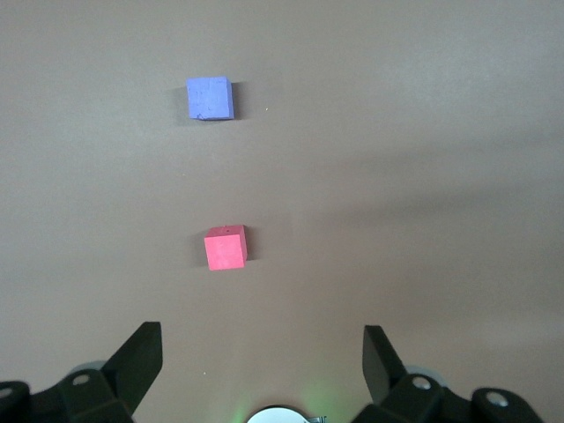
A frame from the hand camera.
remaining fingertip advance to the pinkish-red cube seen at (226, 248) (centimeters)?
40.6 cm
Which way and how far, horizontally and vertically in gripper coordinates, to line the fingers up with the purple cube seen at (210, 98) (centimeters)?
10.3 cm to the left and 20.8 cm up
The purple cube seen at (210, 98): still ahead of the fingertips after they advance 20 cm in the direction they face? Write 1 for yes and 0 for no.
1
